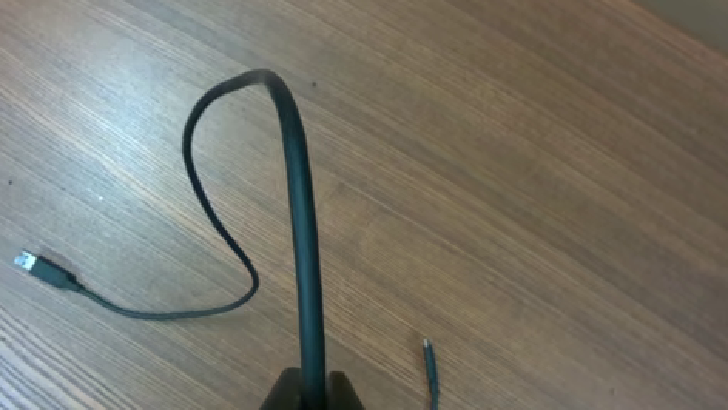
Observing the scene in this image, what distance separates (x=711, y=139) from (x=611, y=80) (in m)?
0.096

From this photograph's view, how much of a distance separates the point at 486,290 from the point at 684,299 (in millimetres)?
159

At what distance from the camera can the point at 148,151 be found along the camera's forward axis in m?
0.379

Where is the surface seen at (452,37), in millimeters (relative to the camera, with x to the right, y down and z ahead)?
(73, -141, 434)

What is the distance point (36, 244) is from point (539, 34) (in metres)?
0.441

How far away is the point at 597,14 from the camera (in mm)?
457

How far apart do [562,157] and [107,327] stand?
37.8 cm

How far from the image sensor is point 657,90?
0.449 meters

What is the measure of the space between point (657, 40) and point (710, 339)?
25.3cm

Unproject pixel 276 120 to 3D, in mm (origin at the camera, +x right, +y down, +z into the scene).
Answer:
(-70, -67, 399)

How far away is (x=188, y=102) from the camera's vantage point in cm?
39.1

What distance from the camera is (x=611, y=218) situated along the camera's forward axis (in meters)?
0.418

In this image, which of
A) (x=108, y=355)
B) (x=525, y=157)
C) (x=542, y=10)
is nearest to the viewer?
(x=108, y=355)

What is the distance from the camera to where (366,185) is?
397 mm

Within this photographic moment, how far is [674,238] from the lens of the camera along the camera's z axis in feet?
1.384

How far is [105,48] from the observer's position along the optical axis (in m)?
0.392

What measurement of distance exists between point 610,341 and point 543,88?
0.209 meters

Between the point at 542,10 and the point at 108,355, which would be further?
the point at 542,10

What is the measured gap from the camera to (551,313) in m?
0.395

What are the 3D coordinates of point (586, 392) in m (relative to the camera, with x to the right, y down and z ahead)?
(0.166, 0.141, 0.386)

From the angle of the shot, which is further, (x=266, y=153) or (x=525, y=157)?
(x=525, y=157)

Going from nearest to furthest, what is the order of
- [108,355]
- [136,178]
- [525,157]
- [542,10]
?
1. [108,355]
2. [136,178]
3. [525,157]
4. [542,10]
